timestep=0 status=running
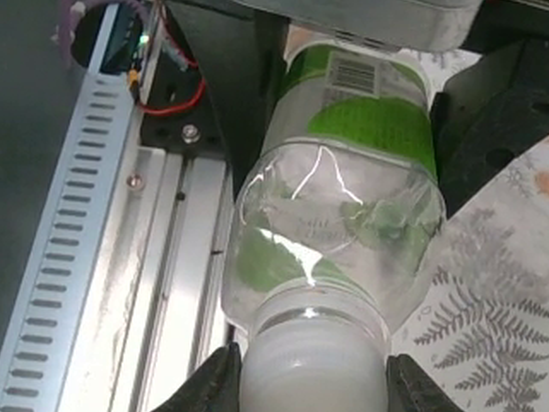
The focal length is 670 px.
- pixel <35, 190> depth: 460 millimeters
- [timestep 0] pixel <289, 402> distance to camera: 143 millimeters
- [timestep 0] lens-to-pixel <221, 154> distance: 476 millimeters
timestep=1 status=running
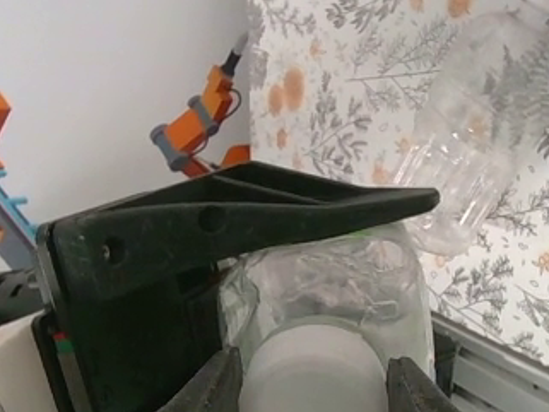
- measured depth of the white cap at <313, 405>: 140 millimeters
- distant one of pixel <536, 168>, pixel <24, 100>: pixel <24, 100>
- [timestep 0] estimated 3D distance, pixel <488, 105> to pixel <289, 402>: 86 millimeters
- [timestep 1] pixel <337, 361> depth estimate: 141 millimeters
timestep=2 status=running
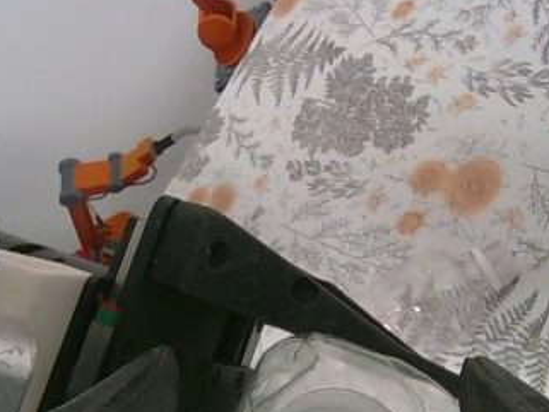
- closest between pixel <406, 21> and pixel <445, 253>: pixel <445, 253>
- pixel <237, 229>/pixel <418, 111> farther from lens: pixel <418, 111>
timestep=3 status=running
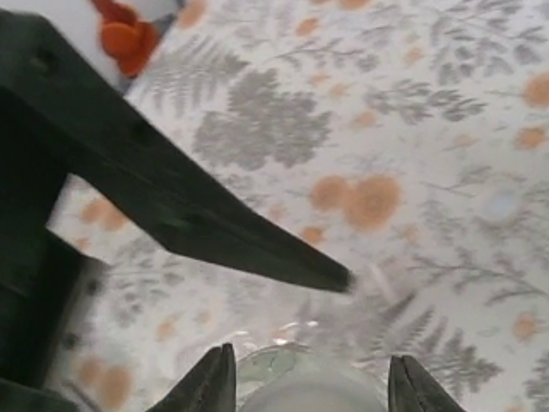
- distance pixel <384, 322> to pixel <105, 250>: 316 millimeters
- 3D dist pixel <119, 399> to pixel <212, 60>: 342 millimeters
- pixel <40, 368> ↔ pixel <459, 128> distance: 355 millimeters
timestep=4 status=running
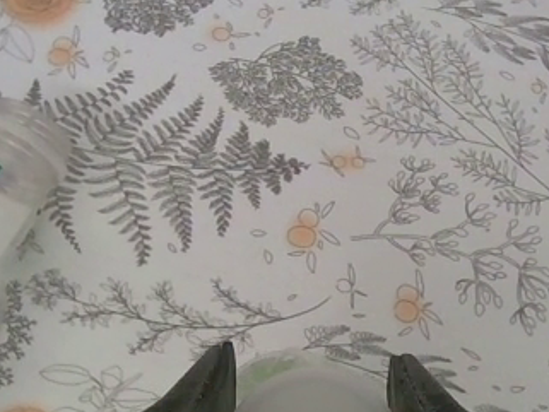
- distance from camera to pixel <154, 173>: 323 millimeters
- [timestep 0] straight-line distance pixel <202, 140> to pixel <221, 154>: 16 millimeters
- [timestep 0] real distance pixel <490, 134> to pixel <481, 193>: 313 millimeters
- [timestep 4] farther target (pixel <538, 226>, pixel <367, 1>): pixel <367, 1>
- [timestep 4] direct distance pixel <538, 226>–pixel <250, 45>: 171 millimeters
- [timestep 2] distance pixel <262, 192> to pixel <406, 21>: 204 millimeters
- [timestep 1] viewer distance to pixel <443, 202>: 457 millimeters
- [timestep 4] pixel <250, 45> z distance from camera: 358 millimeters
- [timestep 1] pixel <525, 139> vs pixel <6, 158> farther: pixel <6, 158>
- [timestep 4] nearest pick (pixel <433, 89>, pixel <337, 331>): pixel <337, 331>
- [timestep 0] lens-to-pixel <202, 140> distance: 479 millimeters
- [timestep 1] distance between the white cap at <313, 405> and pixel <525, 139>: 292 millimeters
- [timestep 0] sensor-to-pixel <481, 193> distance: 476 millimeters
